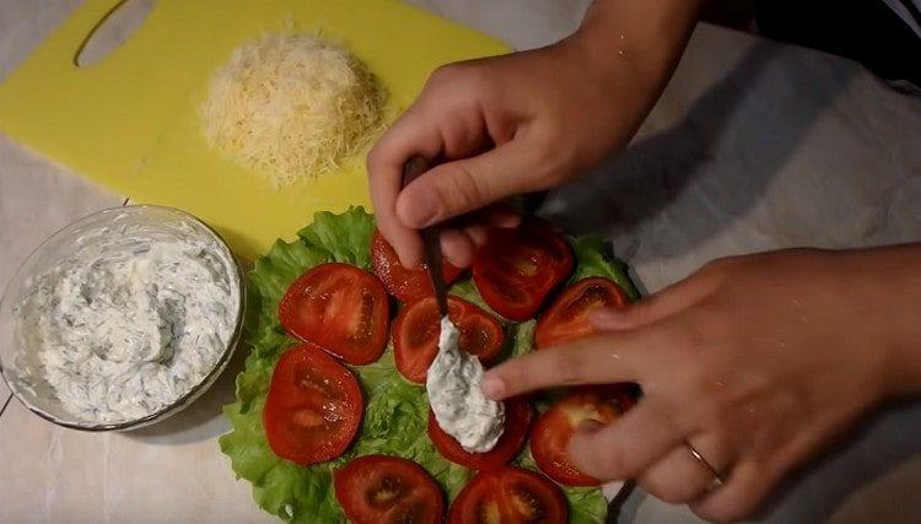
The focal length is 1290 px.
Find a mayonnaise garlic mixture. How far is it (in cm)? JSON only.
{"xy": [129, 322], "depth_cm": 62.7}
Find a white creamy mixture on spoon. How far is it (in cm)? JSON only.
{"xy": [462, 395], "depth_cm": 58.8}
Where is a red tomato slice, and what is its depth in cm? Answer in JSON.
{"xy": [311, 406], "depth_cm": 61.6}
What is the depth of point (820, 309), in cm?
53.2
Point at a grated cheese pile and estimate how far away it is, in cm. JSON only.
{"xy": [291, 106], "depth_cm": 70.1}
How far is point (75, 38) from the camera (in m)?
0.76
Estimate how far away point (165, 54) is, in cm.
75.7
